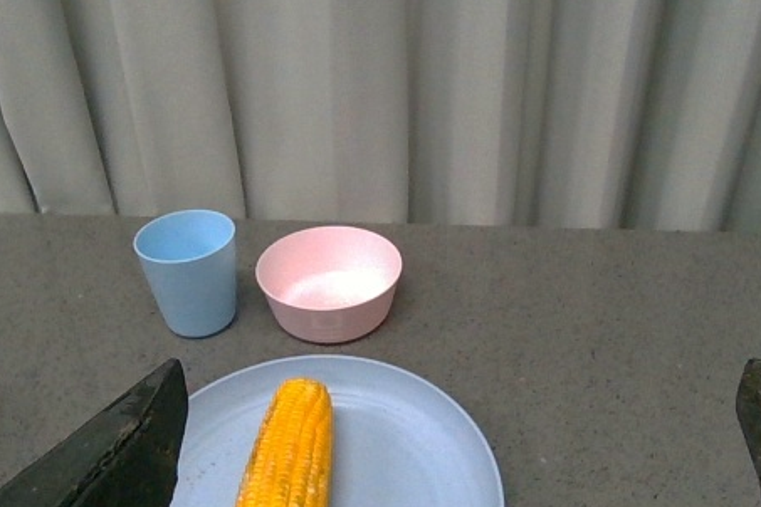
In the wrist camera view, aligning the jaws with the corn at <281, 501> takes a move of 0.067 m left and 0.228 m down.
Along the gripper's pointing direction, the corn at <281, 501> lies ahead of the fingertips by 0.152 m.
